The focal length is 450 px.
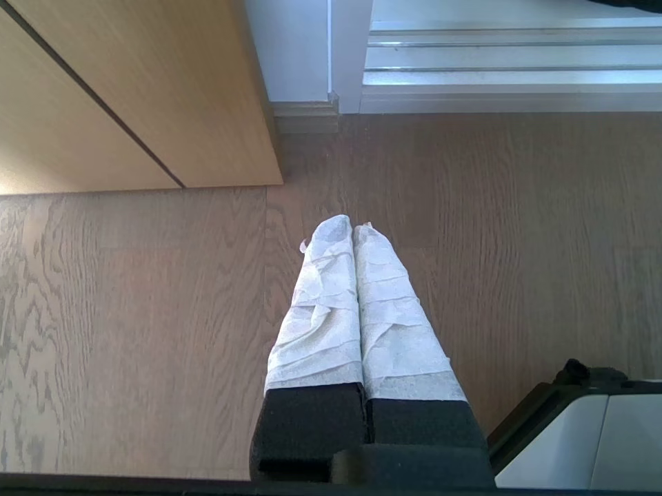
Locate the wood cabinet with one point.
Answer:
(69,90)

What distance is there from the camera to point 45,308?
2.183ft

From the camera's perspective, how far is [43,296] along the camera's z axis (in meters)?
0.669

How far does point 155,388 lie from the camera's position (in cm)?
65.2

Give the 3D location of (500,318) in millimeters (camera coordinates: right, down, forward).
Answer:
(254, 107, 695)

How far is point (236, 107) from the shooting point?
0.467 metres

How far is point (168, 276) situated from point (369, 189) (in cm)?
34.3

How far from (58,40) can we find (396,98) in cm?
48.9

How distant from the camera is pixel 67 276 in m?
0.676

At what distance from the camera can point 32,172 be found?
0.604m

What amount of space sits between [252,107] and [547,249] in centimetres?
50.6

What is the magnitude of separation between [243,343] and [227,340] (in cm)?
2.4

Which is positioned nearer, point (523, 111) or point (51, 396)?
point (51, 396)

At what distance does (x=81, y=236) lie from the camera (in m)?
0.689

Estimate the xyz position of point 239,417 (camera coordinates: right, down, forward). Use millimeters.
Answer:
(-137, 252, 661)

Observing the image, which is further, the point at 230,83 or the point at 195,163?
the point at 195,163

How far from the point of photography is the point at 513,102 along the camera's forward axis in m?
0.730

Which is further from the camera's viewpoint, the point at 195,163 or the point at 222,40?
the point at 195,163
